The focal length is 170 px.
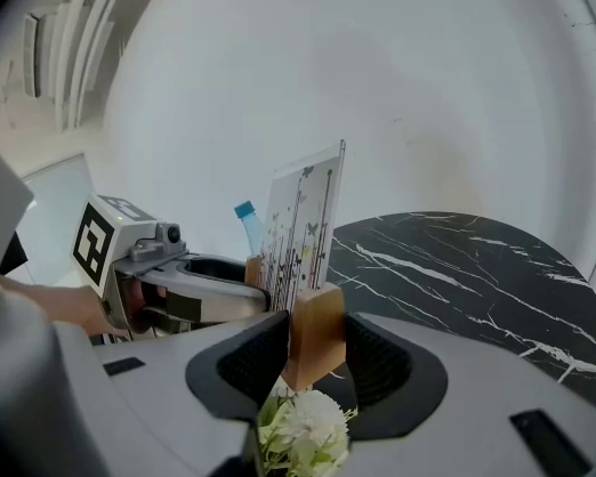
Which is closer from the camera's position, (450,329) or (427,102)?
(450,329)

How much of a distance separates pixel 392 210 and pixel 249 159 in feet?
1.86

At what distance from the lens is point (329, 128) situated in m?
0.47

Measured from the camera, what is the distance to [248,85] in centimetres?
48.8

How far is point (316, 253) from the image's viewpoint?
107mm

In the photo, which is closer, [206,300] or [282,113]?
[206,300]

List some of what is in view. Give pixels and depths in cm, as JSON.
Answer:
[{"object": "panel", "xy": [301, 228], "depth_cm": 11.6}]

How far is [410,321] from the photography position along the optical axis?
0.20m

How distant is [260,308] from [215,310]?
0.106 ft

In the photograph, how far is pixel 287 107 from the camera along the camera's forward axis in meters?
0.48

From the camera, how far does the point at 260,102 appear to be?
0.51 metres

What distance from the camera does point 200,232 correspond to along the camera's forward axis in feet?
3.43

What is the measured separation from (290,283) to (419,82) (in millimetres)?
580

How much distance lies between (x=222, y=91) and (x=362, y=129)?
573mm

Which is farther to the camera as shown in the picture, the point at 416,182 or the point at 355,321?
the point at 416,182

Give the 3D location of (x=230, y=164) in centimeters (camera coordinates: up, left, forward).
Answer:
(31.3, 29.8, 69.3)

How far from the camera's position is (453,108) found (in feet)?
0.92

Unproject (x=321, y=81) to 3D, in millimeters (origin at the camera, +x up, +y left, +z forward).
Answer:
(471, -58, 402)
